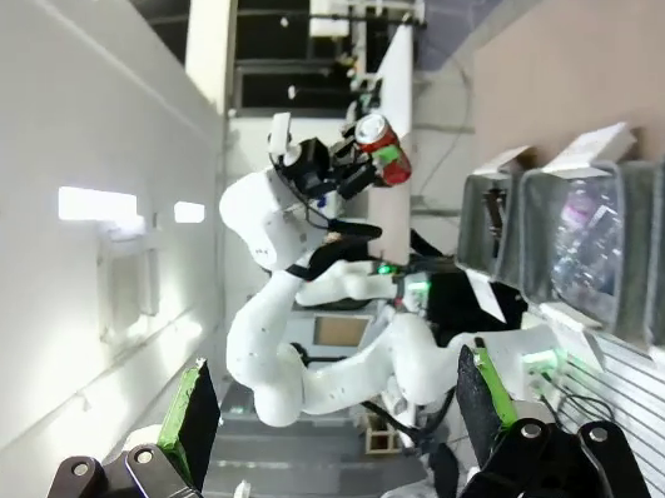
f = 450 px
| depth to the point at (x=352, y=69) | 562.1 centimetres |
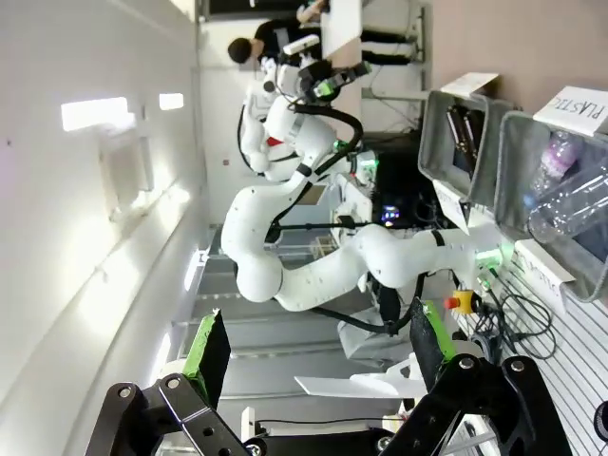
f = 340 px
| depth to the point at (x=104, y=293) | 222.2 centimetres |
